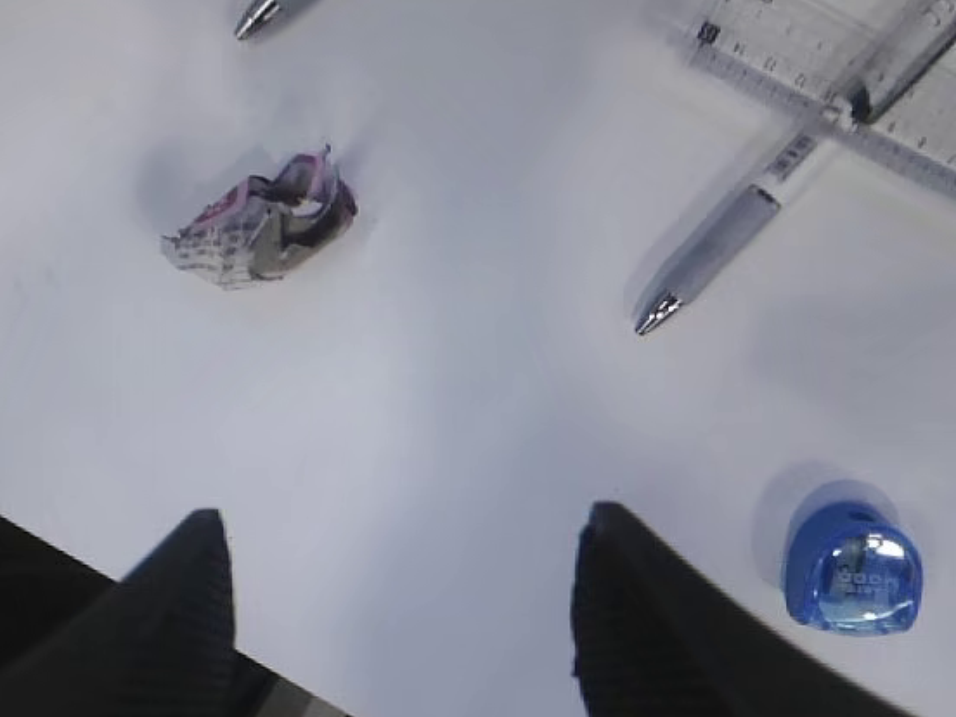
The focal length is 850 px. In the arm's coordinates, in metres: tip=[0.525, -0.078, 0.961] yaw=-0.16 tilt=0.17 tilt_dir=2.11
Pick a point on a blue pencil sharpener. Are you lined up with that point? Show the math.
Blue pencil sharpener: at (854, 567)
Where the gripper would land: (440, 281)
Offset right in the image ≈ 0.132 m
Offset up in the image ≈ -0.081 m
Image right, in the arm's axes = (cos(yaw), sin(yaw)) = (cos(-0.16), sin(-0.16)) = (0.987, -0.159)
Image up, in the arm's axes = (-sin(yaw), cos(yaw)) = (0.159, 0.987)
Move = offset right · image right + offset up · image up = 0.132 · (0.987, -0.159) + (-0.081) · (0.159, 0.987) = (0.117, -0.101) m
New position = tip + move = (0.525, -0.078) + (0.117, -0.101) = (0.642, -0.179) m
Length of the move = √(0.117² + (-0.101)²) = 0.155 m
Lined up (within 0.02 m)? 0.155 ≥ 0.02, so no
